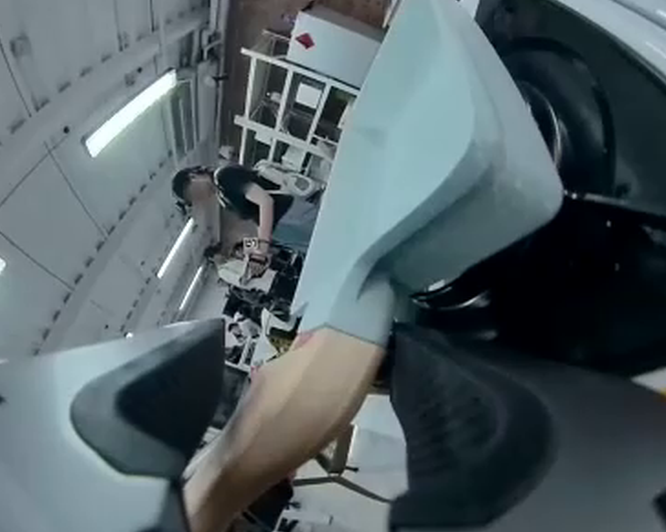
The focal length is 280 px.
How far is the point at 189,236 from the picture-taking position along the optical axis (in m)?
4.754

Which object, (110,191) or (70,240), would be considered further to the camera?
(110,191)

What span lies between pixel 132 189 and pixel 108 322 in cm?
224.8

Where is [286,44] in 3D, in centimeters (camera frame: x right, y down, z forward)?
(-54.2, -268.2, 263.8)

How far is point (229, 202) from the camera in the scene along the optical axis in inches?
57.96

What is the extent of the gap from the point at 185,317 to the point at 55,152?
3937mm

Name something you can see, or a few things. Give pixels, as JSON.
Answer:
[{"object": "pan", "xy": [440, 143]}, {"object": "handle", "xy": [286, 425]}]

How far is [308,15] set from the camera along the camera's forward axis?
73.76 inches

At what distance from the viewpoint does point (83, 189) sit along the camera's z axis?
2.108 meters

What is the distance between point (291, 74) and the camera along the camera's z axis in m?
2.443

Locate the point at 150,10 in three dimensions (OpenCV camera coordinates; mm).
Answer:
(-1795, -2411, 1597)

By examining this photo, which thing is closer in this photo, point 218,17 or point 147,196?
point 218,17

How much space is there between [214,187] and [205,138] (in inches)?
124.95

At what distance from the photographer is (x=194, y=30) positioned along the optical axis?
7.387 feet

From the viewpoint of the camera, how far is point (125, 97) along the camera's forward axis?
80.05 inches

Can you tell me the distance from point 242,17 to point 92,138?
7.930ft

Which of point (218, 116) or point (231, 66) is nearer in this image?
point (231, 66)

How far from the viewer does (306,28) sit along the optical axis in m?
1.988
